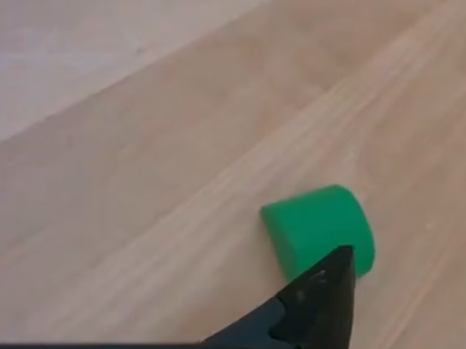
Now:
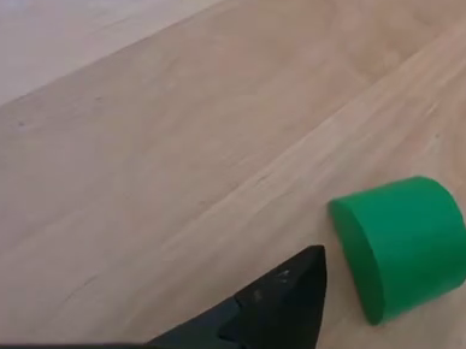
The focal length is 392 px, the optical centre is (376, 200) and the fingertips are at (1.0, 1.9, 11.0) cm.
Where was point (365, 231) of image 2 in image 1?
[288, 233]
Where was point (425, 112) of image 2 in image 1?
[344, 132]
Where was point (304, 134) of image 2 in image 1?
[240, 155]
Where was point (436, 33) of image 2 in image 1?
[352, 68]
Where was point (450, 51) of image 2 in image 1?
[366, 81]
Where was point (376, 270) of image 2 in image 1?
[295, 259]
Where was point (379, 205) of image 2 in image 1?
[298, 209]
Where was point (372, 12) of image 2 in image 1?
[297, 54]
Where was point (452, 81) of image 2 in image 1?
[367, 106]
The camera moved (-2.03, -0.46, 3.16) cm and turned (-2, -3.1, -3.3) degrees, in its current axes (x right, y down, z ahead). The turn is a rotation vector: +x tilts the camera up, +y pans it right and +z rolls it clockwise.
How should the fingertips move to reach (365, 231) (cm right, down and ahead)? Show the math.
Same point in image 1: (288, 233)
Lens distortion: small
With the camera's turn undone = (288, 233) rotated by (2, 3.1, 3.3) degrees = (309, 215)
Shift in x = 309 - 365 = -56 px
Pixels from centre = 309 - 376 = -67 px
Depth = (focal length · move right - pixels from centre · move ahead) / shift = (392 · (-2.03) - (-67) · 3.16) / (-56) = (-795.76 - (-211.72)) / (-56) = -584.04 / (-56) = 10.4 cm
Right of the camera = (x - centre x) · depth / focal length = (365 - 376) · 10.4 / 392 = -0.3 cm
Down from the camera = (y - centre y) · depth / focal length = (231 - 200) · 10.4 / 392 = 0.8 cm
From the fingertips = (right, down, depth) - fingertips = (-0.3, 0.8, 10.4) - (1.0, 1.9, 11.0) = (-1.3, -1.1, -0.6) cm
Between the fingers? maybe
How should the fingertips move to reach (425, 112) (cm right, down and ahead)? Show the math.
Same point in image 1: (344, 132)
Lens distortion: small
With the camera's turn undone = (344, 132) rotated by (2, 3.1, 3.3) degrees = (369, 117)
Shift in x = 369 - 425 = -56 px
Pixels from centre = 369 - 376 = -7 px
Depth = (focal length · move right - pixels from centre · move ahead) / shift = (392 · (-2.03) - (-7) · 3.16) / (-56) = (-795.76 - (-22.12)) / (-56) = -773.64 / (-56) = 13.8 cm
Right of the camera = (x - centre x) · depth / focal length = (425 - 376) · 13.8 / 392 = 1.7 cm
Down from the camera = (y - centre y) · depth / focal length = (112 - 200) · 13.8 / 392 = -3.1 cm
From the fingertips = (right, down, depth) - fingertips = (1.7, -3.1, 13.8) - (1.0, 1.9, 11.0) = (0.7, -5.0, 2.8) cm
Between the fingers? no
